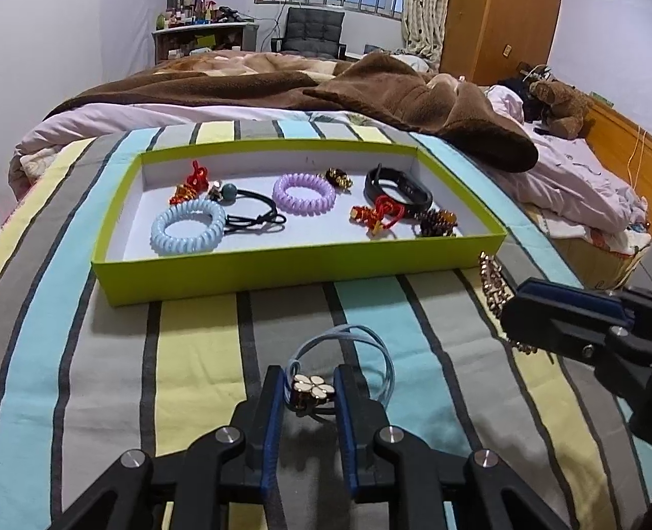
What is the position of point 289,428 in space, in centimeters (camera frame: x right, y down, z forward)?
(-1.6, 7.2, 12.4)

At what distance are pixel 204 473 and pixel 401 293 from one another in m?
0.162

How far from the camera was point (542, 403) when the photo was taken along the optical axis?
147 mm

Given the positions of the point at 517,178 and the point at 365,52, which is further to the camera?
the point at 365,52

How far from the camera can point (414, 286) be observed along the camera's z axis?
204 millimetres

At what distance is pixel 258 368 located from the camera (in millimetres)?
144

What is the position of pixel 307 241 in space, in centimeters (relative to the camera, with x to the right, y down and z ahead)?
(-1.3, -1.6, 21.6)

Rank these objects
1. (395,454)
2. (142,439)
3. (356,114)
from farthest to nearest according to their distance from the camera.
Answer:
(356,114)
(142,439)
(395,454)

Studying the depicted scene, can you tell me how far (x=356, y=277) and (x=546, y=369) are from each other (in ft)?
0.491

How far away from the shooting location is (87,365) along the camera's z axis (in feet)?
0.402

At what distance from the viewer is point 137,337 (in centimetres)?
14.2

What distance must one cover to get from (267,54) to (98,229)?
1.164 metres

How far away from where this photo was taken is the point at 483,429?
0.438 ft

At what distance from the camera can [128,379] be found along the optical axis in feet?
0.406

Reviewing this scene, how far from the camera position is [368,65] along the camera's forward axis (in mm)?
714

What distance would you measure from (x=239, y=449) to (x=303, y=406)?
47mm

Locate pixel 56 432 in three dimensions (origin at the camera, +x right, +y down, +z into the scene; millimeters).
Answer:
(-130, 77, 92)

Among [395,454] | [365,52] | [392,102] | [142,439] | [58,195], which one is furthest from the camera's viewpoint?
[365,52]

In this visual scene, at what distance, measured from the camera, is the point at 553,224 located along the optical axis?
634mm

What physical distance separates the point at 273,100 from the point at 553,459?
0.797m

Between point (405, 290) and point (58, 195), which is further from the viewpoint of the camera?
point (58, 195)

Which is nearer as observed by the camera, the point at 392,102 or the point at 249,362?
the point at 249,362

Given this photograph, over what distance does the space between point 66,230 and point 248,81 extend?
0.634 m
